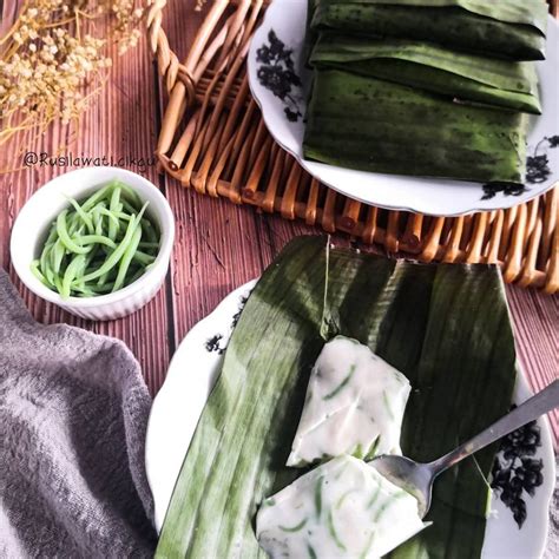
In the real world, the longest dimension of the folded banana leaf parcel @ (x=433, y=68) is about 131 millimeters.
The width of the white ceramic bowl @ (x=53, y=206) is 87 millimeters.
From the lens, the folded banana leaf parcel @ (x=433, y=68) is about 642 millimeters away.
